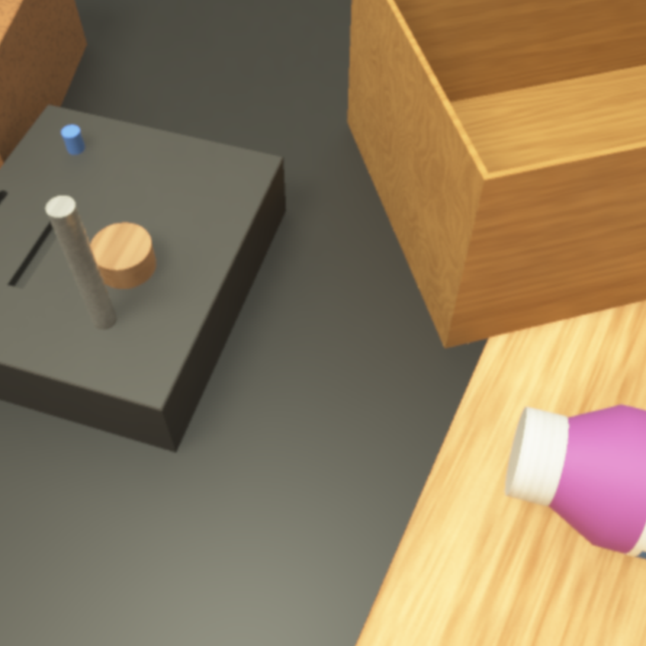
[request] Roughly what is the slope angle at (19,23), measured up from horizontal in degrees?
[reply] 89 deg
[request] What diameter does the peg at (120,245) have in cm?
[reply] 2.1 centimetres
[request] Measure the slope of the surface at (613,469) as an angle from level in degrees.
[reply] 36 deg
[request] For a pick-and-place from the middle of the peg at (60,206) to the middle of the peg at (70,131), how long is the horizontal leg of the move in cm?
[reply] 8.9 centimetres
